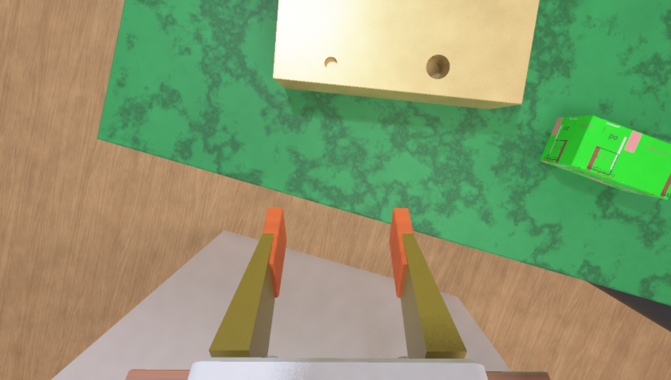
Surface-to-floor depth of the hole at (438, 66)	0.030 meters
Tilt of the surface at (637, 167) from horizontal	0 deg
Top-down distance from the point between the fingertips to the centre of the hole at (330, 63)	0.092 meters
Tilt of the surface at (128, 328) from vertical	0 deg
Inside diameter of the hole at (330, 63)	0.010 meters
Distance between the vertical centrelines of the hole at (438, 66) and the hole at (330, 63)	0.083 meters
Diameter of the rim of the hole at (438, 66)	0.018 meters
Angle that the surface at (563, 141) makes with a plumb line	0 deg
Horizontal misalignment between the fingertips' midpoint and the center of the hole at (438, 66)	0.118 meters
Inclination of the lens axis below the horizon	82 deg
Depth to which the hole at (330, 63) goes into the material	0.008 meters
